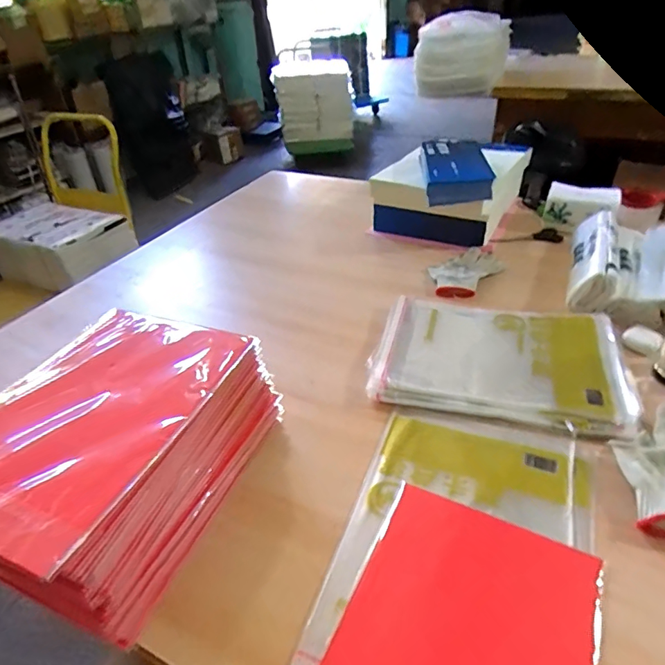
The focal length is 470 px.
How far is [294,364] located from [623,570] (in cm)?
48.5

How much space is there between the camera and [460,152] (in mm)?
1059

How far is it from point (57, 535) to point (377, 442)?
366 mm

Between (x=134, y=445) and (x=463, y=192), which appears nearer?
(x=134, y=445)

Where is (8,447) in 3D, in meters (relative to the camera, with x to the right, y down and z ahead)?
(-0.305, 0.108, 0.439)

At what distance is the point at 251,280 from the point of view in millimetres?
970

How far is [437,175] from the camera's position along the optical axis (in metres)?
0.93

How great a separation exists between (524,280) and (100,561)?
82.0 cm

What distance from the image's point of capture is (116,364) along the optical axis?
525mm

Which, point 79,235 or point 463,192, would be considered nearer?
point 463,192

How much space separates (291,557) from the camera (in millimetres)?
495

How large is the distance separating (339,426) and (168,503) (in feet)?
0.83

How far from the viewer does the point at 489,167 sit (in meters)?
0.96

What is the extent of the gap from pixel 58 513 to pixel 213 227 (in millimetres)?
922

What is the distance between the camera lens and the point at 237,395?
55.2 centimetres

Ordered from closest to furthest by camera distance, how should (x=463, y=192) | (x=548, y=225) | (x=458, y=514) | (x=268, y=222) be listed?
(x=458, y=514)
(x=463, y=192)
(x=548, y=225)
(x=268, y=222)

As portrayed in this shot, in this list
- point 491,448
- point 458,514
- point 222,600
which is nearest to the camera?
point 222,600

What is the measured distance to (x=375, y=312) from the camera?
810mm

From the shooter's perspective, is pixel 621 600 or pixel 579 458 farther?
pixel 579 458

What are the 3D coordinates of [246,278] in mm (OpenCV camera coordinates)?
(-181, -114, 981)

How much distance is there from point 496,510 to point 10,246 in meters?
2.63

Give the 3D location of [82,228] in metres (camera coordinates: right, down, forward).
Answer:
(-1.114, -0.465, 2.083)

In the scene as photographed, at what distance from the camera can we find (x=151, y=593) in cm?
45.0
